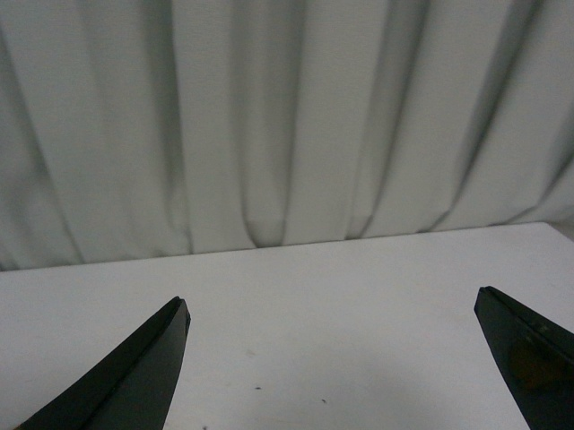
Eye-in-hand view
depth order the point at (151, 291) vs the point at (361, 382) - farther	The point at (151, 291).
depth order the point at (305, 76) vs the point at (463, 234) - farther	The point at (463, 234).
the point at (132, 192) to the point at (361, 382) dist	329mm.
